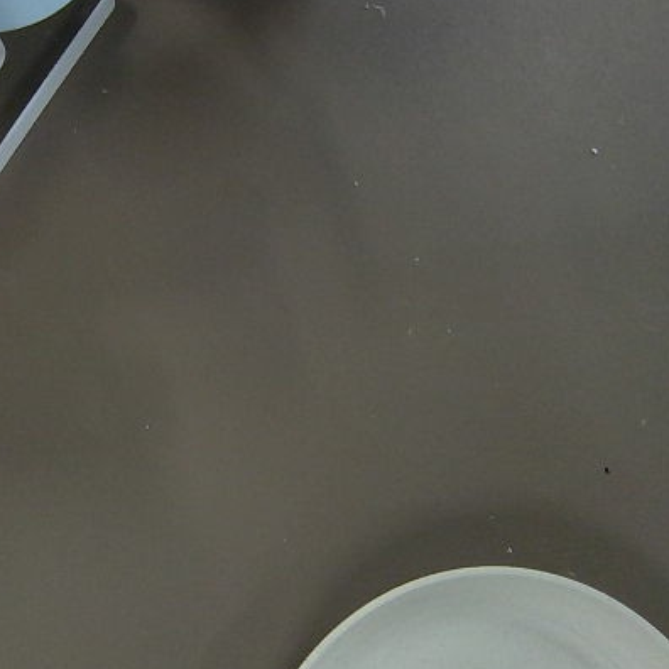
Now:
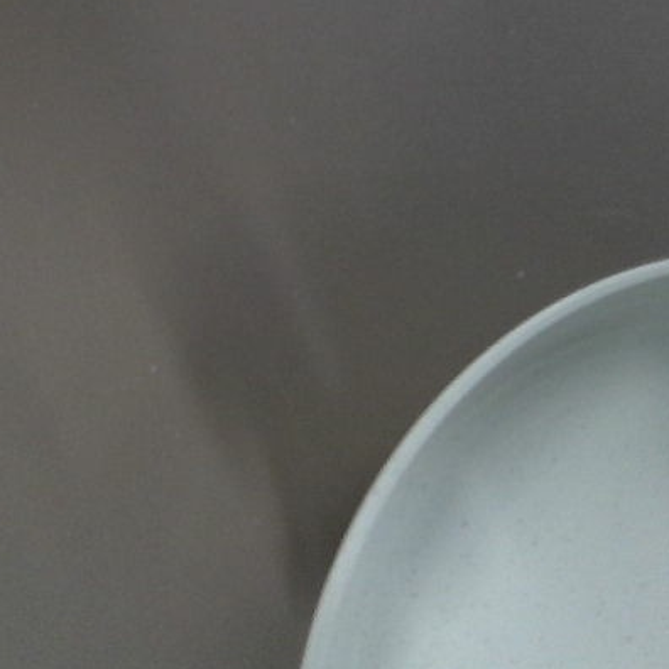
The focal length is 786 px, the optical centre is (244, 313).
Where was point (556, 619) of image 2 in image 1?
out of view
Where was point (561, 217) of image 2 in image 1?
[510, 497]
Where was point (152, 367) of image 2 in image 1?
[281, 549]
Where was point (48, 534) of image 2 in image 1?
[213, 634]
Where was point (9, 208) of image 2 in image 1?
[218, 452]
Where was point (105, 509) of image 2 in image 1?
[245, 624]
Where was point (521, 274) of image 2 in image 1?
[485, 526]
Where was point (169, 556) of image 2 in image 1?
[276, 657]
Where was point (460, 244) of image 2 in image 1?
[453, 504]
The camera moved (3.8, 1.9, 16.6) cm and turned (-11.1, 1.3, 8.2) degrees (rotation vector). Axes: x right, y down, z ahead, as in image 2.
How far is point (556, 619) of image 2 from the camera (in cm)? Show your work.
Same point in image 1: out of view, so can't triangulate
Depth ~ 17.9 cm
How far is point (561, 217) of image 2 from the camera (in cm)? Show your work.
Same point in image 1: (510, 497)
Lens distortion: small
Without the rotation = (510, 497) rotated by (11.1, -1.3, -8.2) degrees = (497, 304)
Shift in y = 304 - 217 = 87 px
Pixels from centre = 304 - 313 = -9 px
Depth = (focal length * move down - pixels from centre * move ahead) / shift = (786 * 1.9 - (-9) * 16.6) / 87 = (1493.4 - (-149.4)) / 87 = 1642.8 / 87 = 18.9 cm
